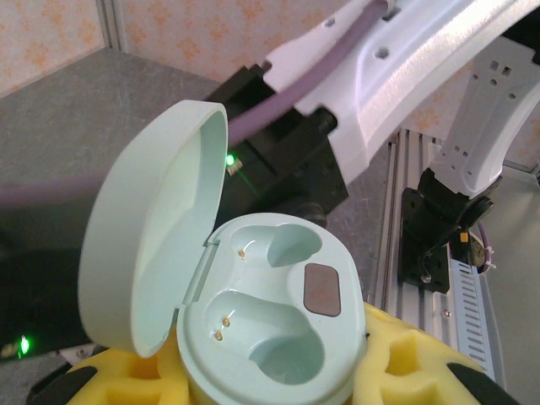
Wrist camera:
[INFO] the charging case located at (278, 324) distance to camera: 2.8in
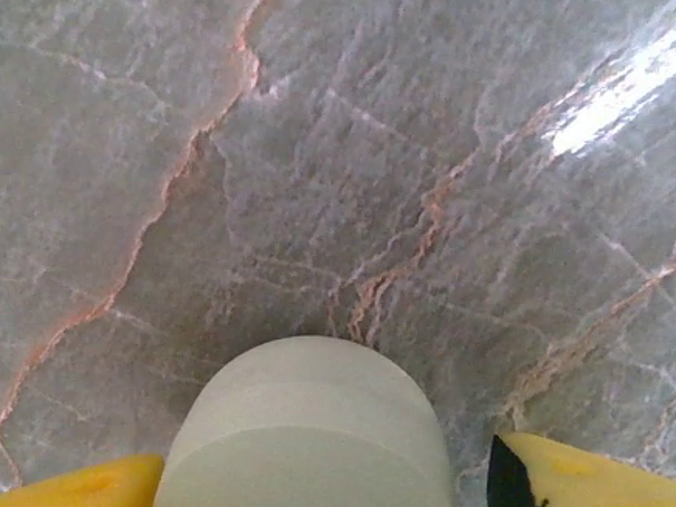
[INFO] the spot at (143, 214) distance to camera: 3.3in
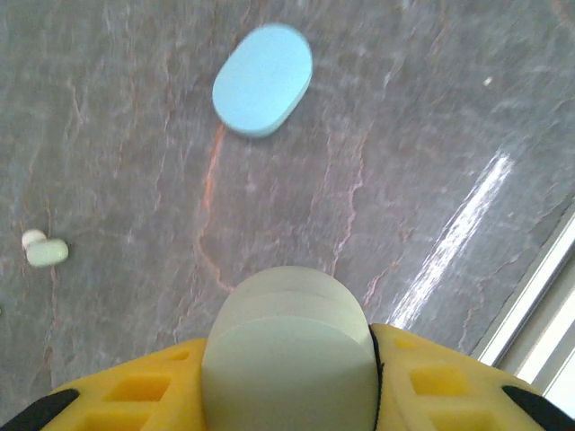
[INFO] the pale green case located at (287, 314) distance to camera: 2.8in
